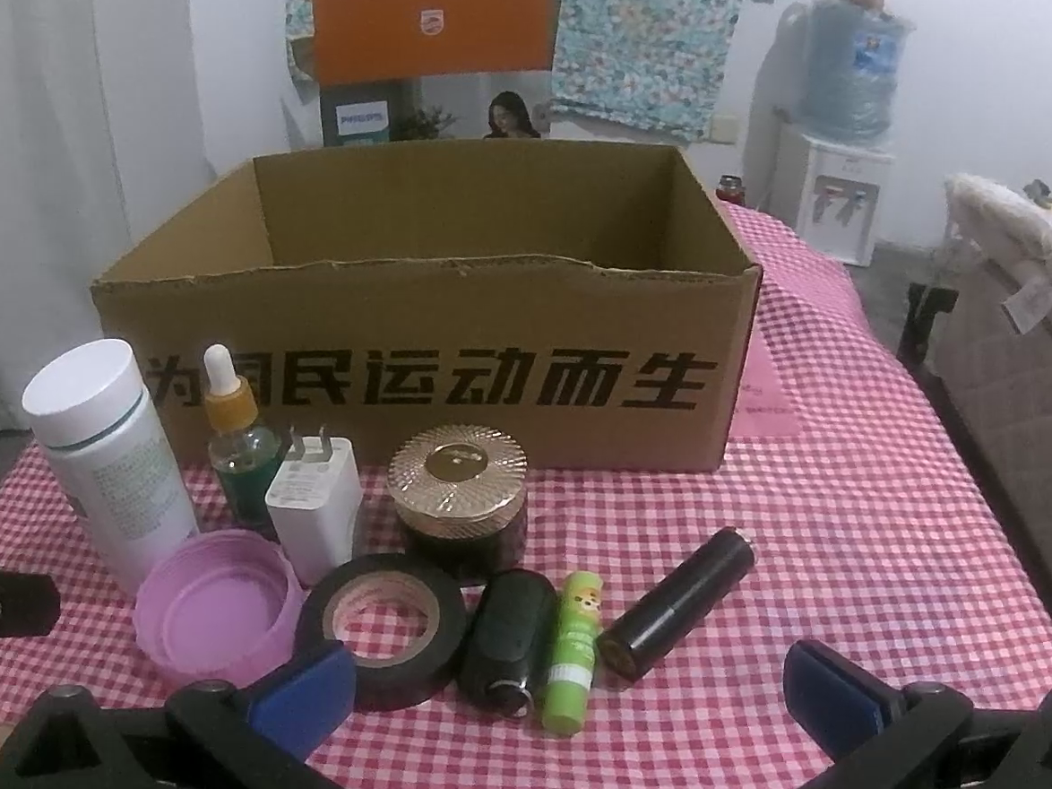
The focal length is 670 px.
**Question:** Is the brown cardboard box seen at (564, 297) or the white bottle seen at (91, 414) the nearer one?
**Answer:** the white bottle

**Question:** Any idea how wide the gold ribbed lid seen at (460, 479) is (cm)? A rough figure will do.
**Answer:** 5 centimetres

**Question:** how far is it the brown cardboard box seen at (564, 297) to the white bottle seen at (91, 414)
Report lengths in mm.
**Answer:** 186 millimetres

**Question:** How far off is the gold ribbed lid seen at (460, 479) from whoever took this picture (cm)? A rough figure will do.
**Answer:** 25 centimetres

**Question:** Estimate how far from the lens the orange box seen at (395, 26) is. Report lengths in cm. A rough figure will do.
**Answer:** 94 centimetres

